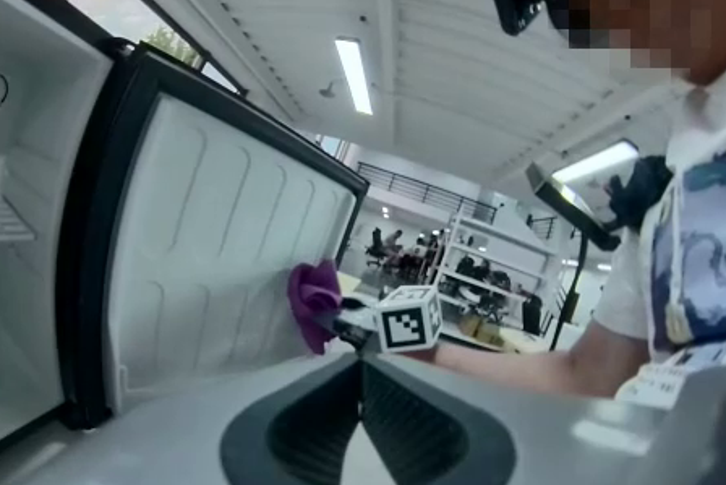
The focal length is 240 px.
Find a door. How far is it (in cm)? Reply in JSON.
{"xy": [222, 253], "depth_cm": 27.1}
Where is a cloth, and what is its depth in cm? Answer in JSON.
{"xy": [311, 305], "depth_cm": 33.8}
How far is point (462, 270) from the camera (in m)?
3.44
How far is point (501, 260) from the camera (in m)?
3.41
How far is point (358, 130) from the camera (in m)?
3.75
